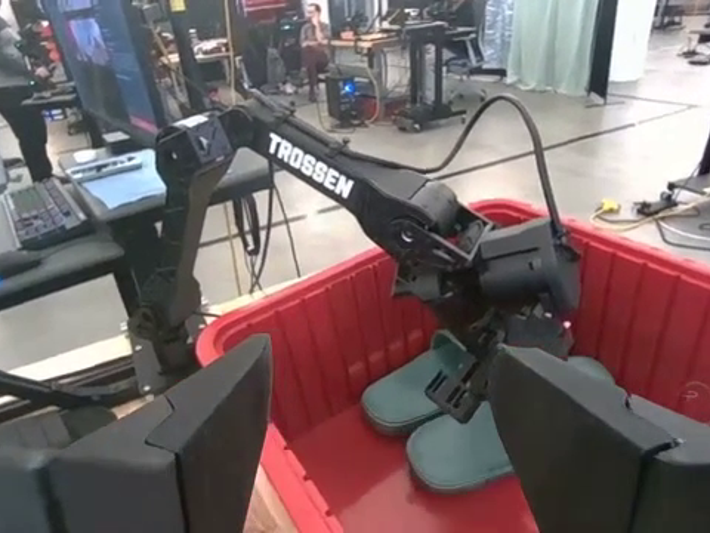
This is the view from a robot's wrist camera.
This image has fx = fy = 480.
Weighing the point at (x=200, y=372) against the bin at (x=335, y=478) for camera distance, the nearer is the point at (x=200, y=372).
